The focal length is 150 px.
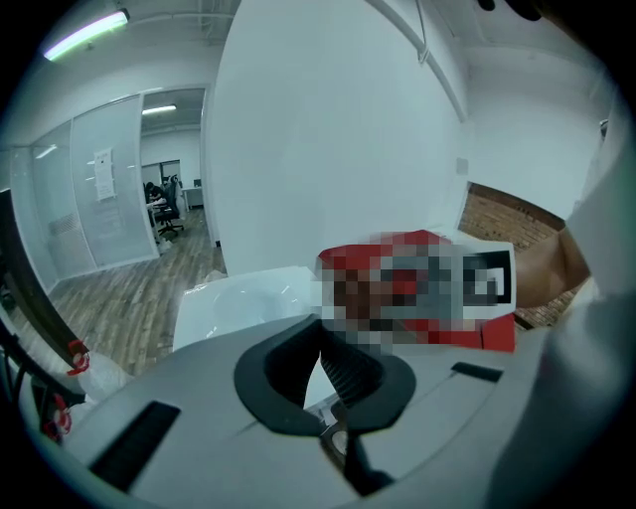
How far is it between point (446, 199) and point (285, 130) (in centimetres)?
180.6

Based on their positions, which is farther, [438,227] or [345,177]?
[438,227]

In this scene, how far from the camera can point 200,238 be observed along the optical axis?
2.278m

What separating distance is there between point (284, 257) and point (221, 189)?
32.4 cm

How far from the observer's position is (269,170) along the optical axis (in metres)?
0.409

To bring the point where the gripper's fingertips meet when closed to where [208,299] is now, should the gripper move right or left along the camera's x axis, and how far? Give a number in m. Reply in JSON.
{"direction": "left", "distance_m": 0.213}

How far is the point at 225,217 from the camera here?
1.296 feet

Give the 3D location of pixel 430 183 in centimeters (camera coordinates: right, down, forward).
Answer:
(91.3, -54.2, 99.1)

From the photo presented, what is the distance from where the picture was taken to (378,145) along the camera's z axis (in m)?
0.579

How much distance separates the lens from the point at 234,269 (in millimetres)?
475

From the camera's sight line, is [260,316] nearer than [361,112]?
Yes

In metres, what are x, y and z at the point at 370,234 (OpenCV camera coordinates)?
(0.288, -0.089, 0.802)

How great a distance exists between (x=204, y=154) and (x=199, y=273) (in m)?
1.526

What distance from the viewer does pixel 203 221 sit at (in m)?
3.054

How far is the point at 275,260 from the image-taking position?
55.5cm

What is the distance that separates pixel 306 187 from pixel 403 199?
696 millimetres

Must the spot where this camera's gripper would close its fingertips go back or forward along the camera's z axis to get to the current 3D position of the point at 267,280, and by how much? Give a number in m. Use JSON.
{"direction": "forward", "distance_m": 0.185}

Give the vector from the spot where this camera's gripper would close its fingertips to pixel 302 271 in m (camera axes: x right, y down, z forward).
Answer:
(-0.047, 0.001, 0.263)

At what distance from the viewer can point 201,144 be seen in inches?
56.28

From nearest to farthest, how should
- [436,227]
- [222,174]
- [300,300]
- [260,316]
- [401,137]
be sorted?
[260,316] → [300,300] → [222,174] → [401,137] → [436,227]

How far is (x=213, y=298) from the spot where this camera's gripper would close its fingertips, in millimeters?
241

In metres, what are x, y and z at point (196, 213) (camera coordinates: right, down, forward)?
(-3.568, -1.086, 3.634)

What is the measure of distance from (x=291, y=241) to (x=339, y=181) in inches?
11.77

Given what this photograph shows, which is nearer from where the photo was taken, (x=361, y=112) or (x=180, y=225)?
(x=361, y=112)

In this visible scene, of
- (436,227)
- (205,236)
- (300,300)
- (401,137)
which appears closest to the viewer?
(300,300)

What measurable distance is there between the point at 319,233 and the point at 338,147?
0.340 meters

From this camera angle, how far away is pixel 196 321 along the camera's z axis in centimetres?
19.3
